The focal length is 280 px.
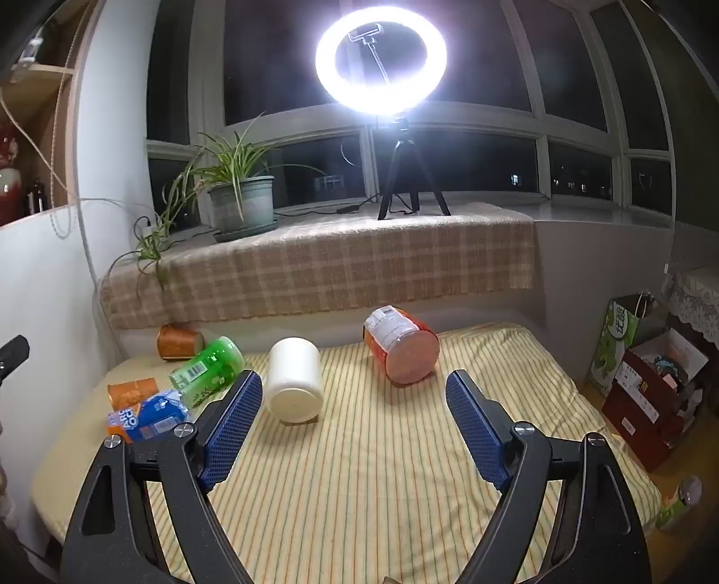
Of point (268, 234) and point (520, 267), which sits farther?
point (268, 234)

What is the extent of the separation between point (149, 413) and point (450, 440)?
36.3cm

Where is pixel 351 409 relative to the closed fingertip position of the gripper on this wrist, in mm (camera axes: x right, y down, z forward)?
(-4, 107, 206)

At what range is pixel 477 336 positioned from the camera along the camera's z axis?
0.436 m

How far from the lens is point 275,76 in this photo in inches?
36.70

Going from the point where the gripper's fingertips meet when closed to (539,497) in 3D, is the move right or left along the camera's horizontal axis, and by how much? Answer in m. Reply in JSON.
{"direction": "right", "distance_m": 0.043}

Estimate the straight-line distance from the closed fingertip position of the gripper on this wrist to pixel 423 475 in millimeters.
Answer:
186

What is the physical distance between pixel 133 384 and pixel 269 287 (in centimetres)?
28.9

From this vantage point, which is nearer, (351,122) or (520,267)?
(520,267)

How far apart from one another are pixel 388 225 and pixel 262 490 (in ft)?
1.336

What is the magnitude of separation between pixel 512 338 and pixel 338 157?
3.417ft

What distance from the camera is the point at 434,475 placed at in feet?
0.744

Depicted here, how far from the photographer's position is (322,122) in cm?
101.5

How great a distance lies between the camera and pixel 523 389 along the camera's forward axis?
0.305m

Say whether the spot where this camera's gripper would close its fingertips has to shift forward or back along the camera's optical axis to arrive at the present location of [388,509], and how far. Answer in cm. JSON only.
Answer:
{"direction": "forward", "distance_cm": 7.0}

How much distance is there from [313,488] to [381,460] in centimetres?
7.7

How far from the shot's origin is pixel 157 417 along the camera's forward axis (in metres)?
0.256

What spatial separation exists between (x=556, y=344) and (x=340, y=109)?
1.169 m

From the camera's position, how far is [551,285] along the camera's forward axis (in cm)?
47.1

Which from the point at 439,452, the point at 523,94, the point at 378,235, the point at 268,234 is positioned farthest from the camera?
the point at 523,94

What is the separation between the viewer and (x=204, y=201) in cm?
107.5

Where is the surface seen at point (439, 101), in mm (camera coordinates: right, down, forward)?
(398, -918, 1004)

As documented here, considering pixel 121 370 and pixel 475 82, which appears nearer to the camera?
pixel 121 370

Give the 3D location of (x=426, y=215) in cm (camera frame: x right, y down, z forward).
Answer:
(13.7, -15.7, 49.5)

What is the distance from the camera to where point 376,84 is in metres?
0.422

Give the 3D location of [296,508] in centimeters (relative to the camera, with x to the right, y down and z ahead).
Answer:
(-5.5, 20.3, 20.6)

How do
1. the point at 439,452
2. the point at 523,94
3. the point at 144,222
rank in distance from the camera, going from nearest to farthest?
the point at 439,452 → the point at 144,222 → the point at 523,94
